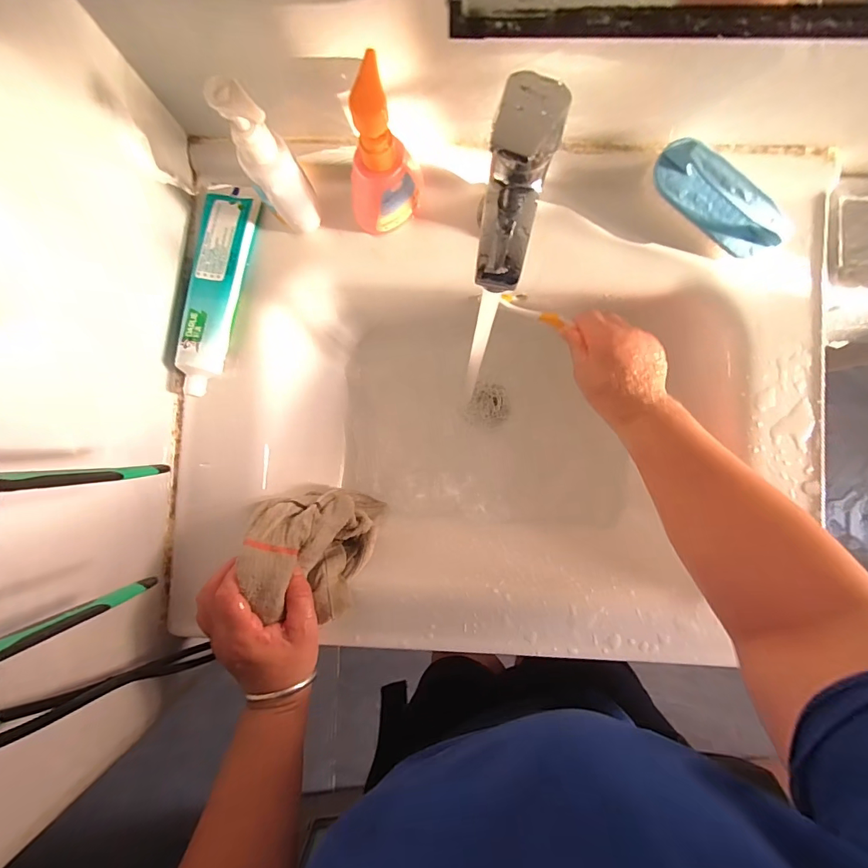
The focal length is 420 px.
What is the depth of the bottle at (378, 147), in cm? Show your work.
Opposite edges: (372, 48), (378, 235)
Actual size: about 14.8 cm
Size in pixels = sqrt((378 - 372)^2 + (235 - 48)^2) = 187 px
Depth = focal length * actual size / size in pixels = 420 * 14.8 / 187 = 33.2 cm
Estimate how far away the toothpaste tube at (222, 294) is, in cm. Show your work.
Opposite edges: (232, 193), (195, 396)
Actual size: about 19.0 cm
Size in pixels = sqrt((232 - 195)^2 + (396 - 193)^2) = 206 px
Depth = focal length * actual size / size in pixels = 420 * 19.0 / 206 = 38.7 cm
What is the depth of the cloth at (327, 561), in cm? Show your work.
Opposite edges: (237, 556), (370, 555)
Actual size: about 12.5 cm
Size in pixels = sqrt((370 - 237)^2 + (556 - 555)^2) = 133 px
Depth = focal length * actual size / size in pixels = 420 * 12.5 / 133 = 39.5 cm
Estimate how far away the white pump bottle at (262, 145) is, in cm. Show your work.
Opposite edges: (212, 77), (313, 232)
Actual size: about 14.5 cm
Size in pixels = sqrt((313 - 212)^2 + (232 - 77)^2) = 185 px
Depth = focal length * actual size / size in pixels = 420 * 14.5 / 185 = 32.9 cm
